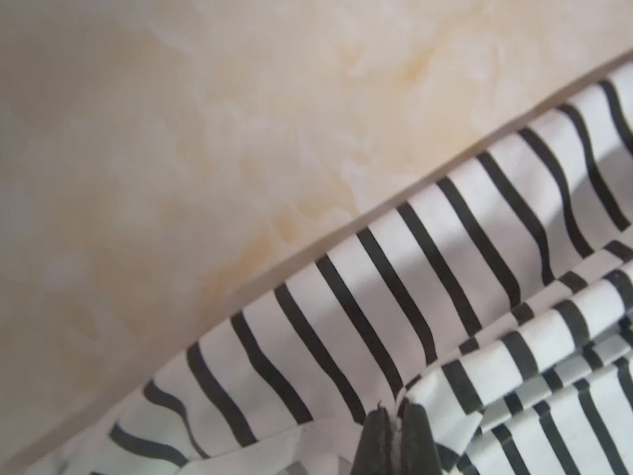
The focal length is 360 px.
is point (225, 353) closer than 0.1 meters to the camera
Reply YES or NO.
NO.

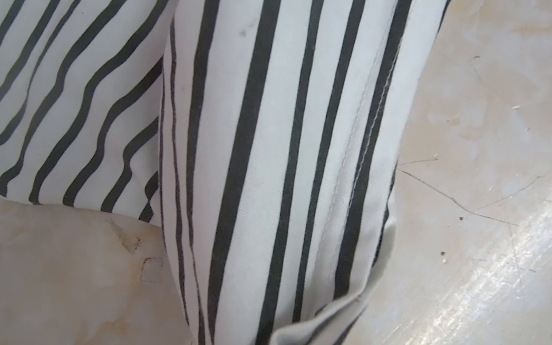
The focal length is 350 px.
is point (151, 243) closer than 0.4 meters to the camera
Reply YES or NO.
YES.

